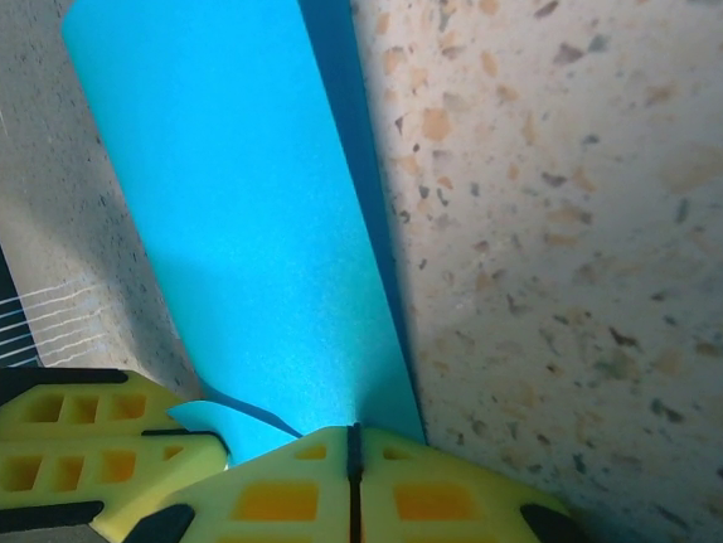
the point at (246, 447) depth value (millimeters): 140
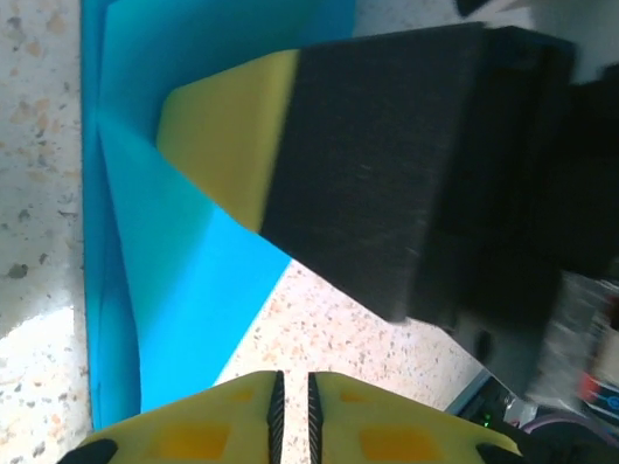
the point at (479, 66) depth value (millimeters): 85
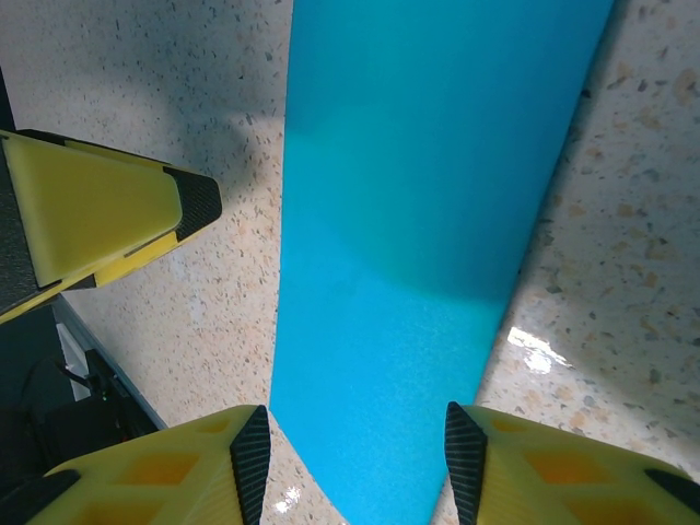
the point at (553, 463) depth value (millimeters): 68
